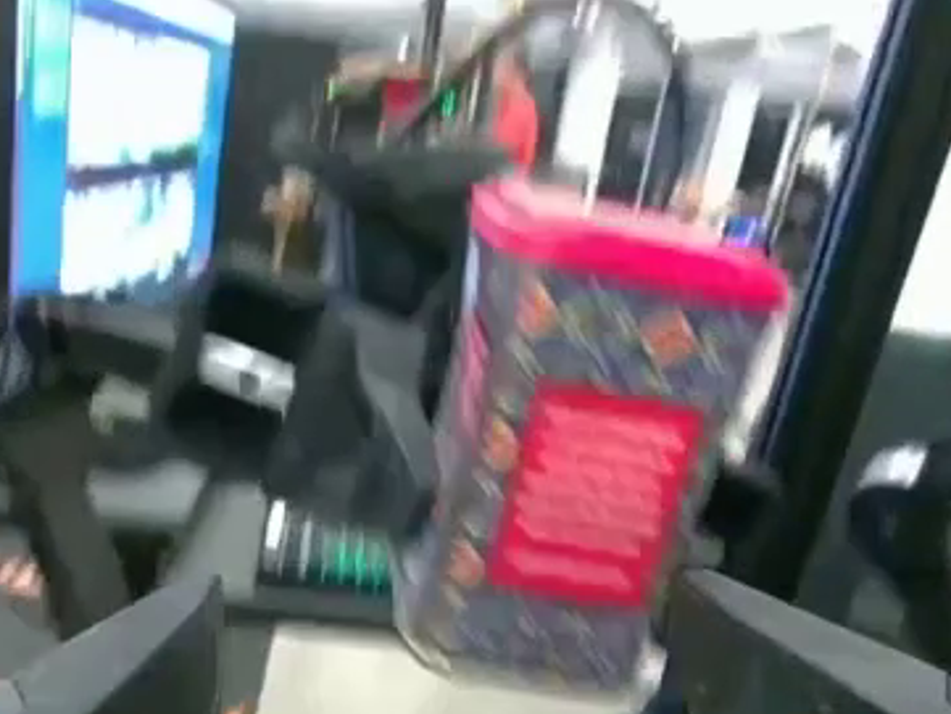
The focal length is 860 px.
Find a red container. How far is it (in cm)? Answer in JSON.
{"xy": [620, 312], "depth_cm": 12.7}
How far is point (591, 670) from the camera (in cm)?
15.0
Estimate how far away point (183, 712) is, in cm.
8.8
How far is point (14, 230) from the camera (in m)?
0.787
